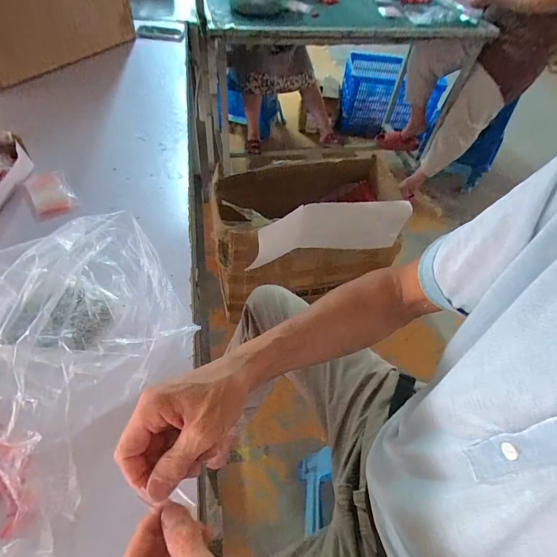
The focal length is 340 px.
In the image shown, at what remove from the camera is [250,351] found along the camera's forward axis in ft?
0.983

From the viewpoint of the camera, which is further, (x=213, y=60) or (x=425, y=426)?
(x=213, y=60)

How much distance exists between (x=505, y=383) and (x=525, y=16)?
2.241 metres

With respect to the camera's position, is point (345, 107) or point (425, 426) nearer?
point (425, 426)

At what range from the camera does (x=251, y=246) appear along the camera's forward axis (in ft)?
3.360

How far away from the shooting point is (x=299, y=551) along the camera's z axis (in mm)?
457

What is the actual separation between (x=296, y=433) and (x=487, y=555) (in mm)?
966

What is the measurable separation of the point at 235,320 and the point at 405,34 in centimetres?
152.7

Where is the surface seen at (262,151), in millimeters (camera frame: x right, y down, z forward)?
(-106, -773, 2152)

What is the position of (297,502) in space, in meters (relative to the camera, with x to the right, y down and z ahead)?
(0.056, 0.669, 0.945)

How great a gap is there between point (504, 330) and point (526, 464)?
0.093m

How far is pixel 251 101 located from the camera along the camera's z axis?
7.143ft

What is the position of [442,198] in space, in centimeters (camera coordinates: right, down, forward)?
(104.7, -50.0, 226.4)

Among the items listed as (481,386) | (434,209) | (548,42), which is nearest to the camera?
(481,386)

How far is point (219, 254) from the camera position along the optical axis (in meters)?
1.060

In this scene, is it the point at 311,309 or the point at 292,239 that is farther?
the point at 292,239

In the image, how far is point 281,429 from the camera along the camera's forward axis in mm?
1116

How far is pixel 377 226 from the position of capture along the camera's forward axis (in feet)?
3.566

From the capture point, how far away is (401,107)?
256.3 cm

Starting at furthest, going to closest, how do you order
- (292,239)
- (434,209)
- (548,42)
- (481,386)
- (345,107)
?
(345,107) > (434,209) > (548,42) > (292,239) > (481,386)

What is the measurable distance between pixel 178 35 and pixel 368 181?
899 millimetres

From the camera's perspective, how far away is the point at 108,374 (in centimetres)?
35.9

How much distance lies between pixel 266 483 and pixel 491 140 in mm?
2310
